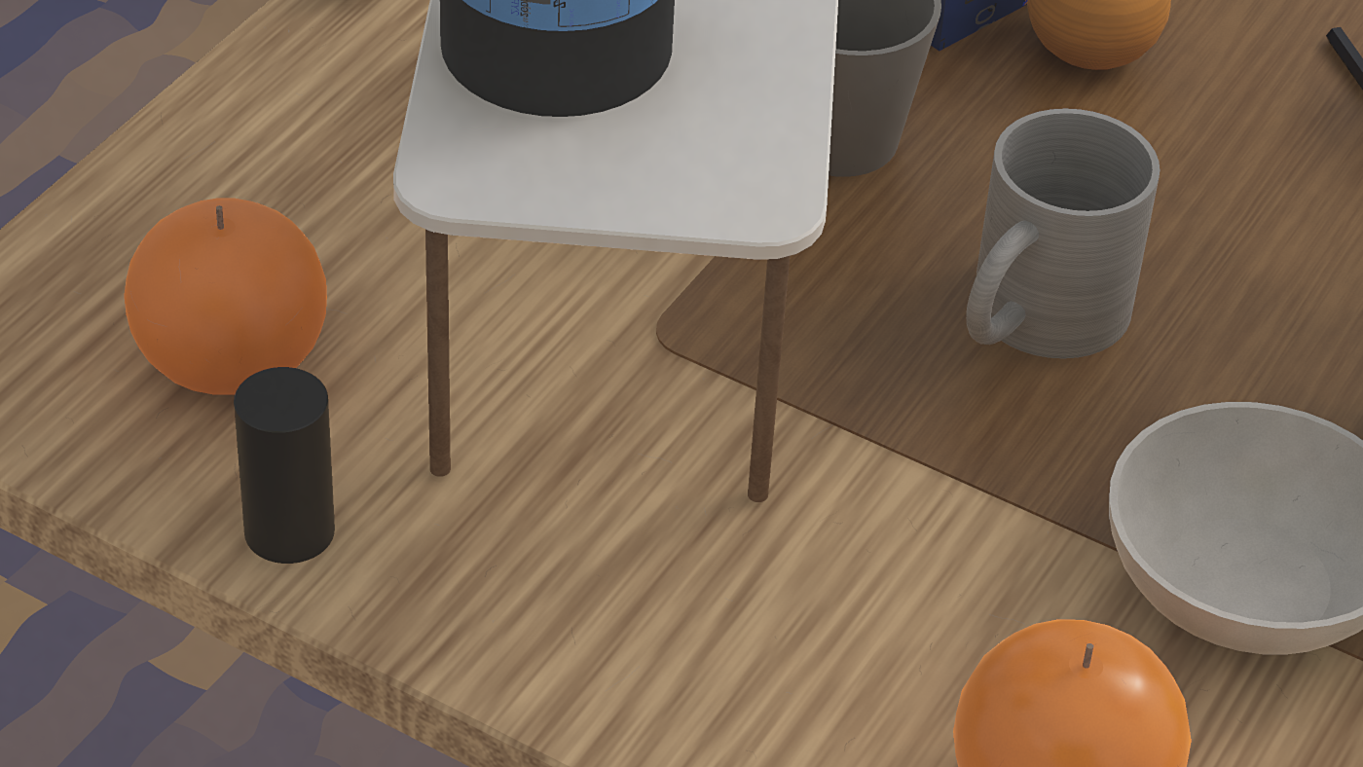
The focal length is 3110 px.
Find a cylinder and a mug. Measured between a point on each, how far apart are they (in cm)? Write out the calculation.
Cylinder: pixel (284, 464), depth ≈ 114.9 cm
Mug: pixel (1057, 253), depth ≈ 124.6 cm
Offset across the image ≈ 30.9 cm
Depth offset = 124.6 − 114.9 = 9.7 cm
Total distance = √(offset across the image² + depth offset²) = √(30.9² + 9.7²) = 32.4 cm
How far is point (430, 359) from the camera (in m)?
1.18
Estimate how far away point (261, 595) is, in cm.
117.5
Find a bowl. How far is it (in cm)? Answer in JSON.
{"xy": [1245, 525], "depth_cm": 121.5}
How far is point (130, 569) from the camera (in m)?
1.20
